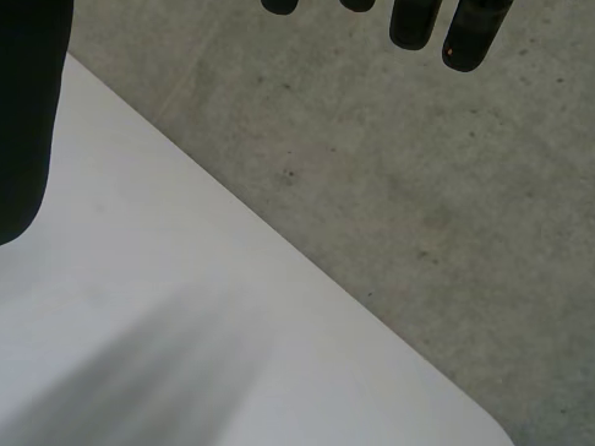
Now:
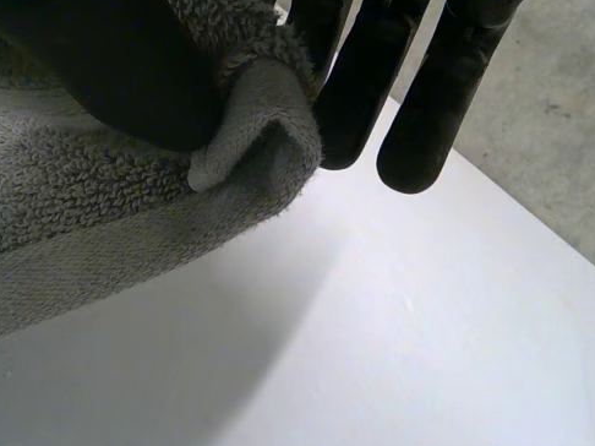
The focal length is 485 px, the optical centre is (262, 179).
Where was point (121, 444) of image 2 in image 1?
out of view
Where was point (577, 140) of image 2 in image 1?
[444, 283]
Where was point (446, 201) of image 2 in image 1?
[326, 353]
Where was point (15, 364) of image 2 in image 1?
out of view
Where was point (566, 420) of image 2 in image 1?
out of view
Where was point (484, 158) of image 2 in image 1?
[369, 297]
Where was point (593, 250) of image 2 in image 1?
[467, 382]
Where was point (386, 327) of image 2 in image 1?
out of view
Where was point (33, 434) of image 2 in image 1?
out of view
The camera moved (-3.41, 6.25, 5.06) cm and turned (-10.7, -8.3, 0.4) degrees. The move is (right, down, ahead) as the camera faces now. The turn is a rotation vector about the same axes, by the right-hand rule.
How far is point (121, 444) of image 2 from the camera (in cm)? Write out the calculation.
Same point in image 1: out of view, so can't triangulate
Depth by eye: about 15.2 cm
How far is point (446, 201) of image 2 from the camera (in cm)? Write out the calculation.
Same point in image 1: (326, 353)
Lens distortion: small
Corrected for the turn = (326, 353) rotated by (10.7, 8.3, -0.4) degrees = (396, 259)
Parallax in y = 259 - 201 = 58 px
Pixels from centre = 259 - 179 = 80 px
Depth = (focal length * move down - pixels from centre * move ahead) / parallax = (485 * 6.25 - 80 * 5.06) / 58 = (3031.25 - 404.8) / 58 = 2626.45 / 58 = 45.3 cm
